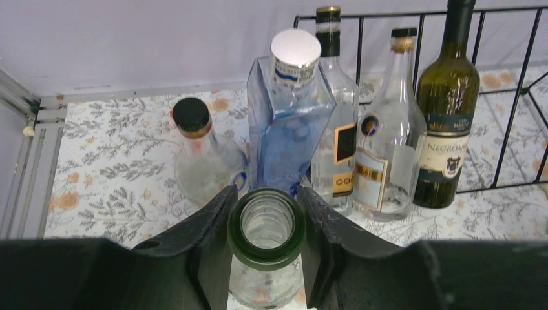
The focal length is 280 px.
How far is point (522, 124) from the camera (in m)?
0.547
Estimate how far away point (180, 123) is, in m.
0.219
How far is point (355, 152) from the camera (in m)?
0.376
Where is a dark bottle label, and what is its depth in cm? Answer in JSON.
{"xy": [448, 134], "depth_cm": 36.9}
